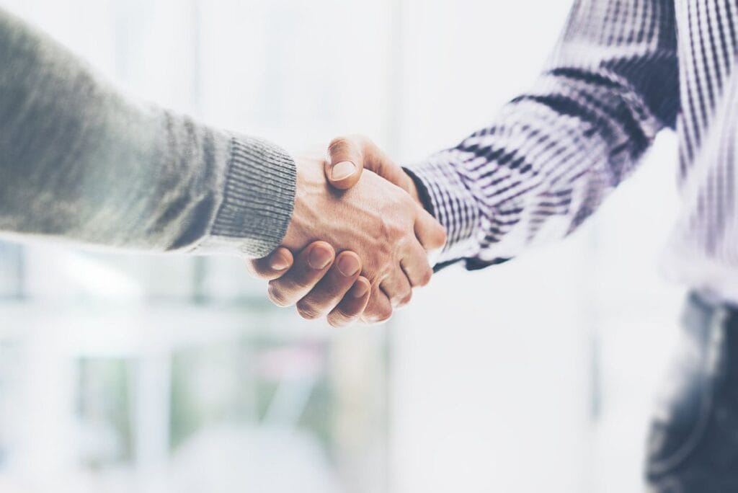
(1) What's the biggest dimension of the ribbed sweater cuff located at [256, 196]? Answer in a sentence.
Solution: The object referred to as the ribbed sweater cuff located at [256, 196] is roughly 7.6 cm long.
